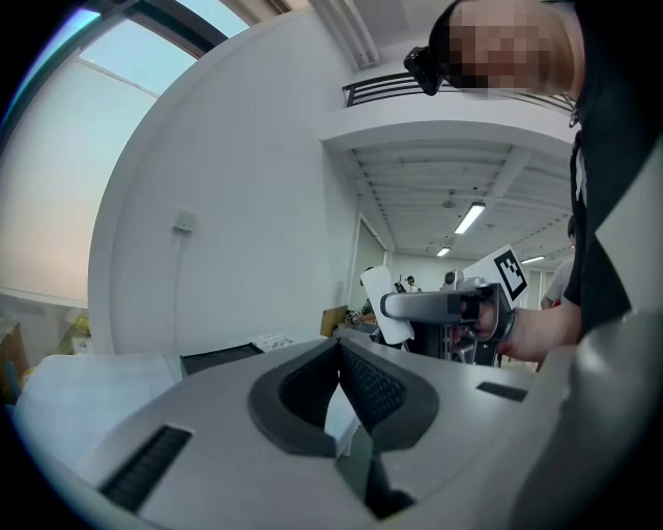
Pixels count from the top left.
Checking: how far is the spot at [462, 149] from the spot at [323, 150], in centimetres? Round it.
150 cm
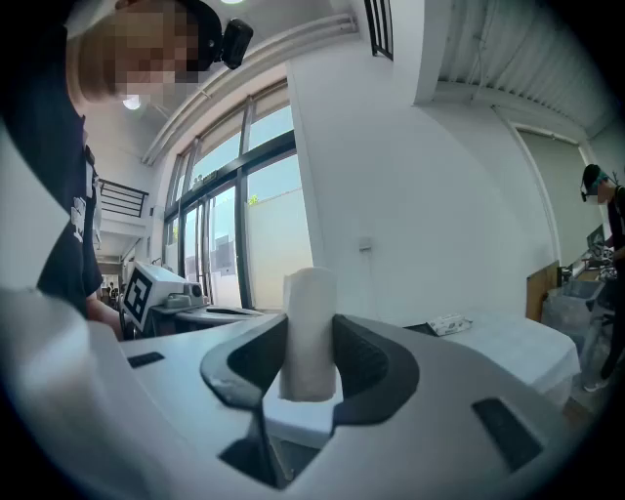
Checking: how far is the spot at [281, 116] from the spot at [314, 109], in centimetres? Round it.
90 cm
